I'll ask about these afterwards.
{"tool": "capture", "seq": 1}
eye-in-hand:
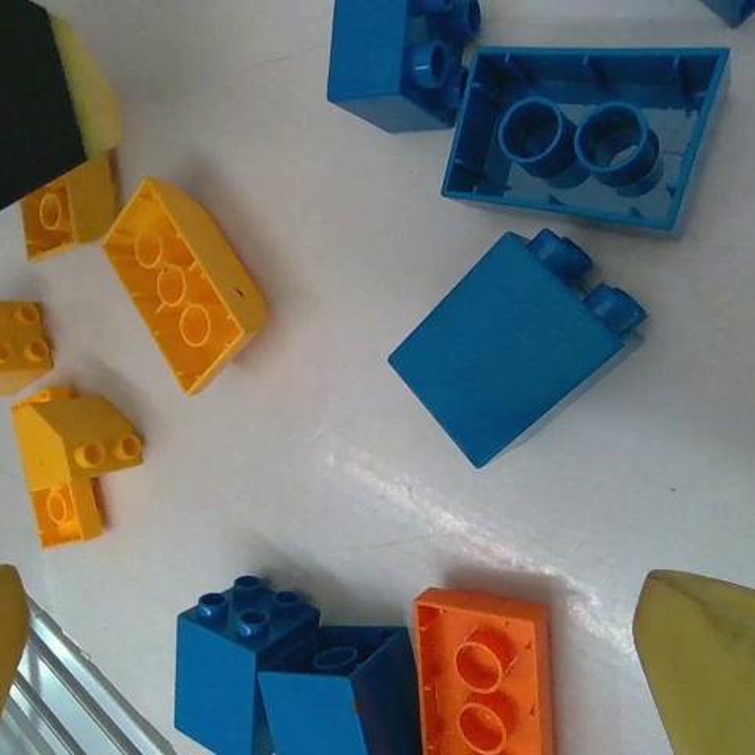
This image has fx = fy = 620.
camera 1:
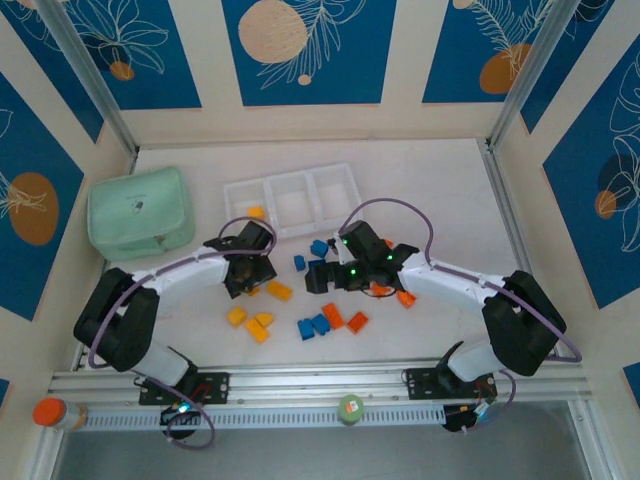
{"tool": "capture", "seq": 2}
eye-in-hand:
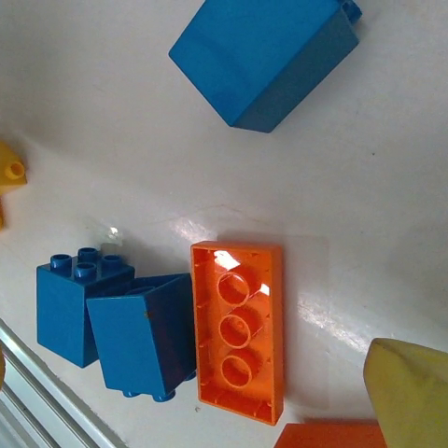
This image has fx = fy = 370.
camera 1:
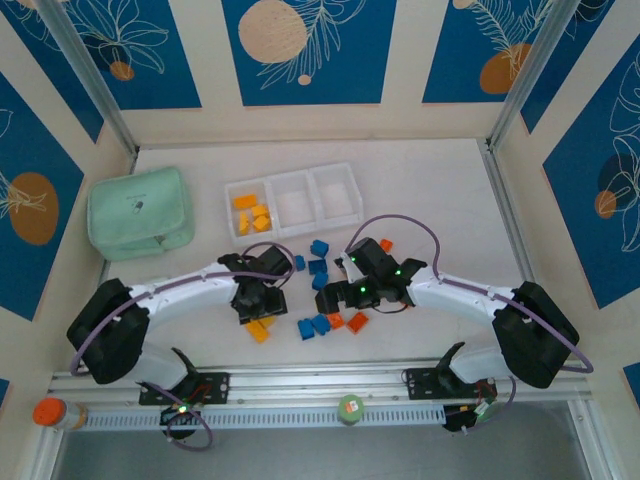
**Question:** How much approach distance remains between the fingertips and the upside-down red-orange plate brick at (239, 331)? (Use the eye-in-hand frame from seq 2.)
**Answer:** Roughly 34 millimetres ahead of the tips.

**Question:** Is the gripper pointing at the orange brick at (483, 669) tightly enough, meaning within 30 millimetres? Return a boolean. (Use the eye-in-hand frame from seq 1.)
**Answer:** False

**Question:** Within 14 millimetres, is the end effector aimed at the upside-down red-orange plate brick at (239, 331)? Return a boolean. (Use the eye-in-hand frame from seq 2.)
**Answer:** False

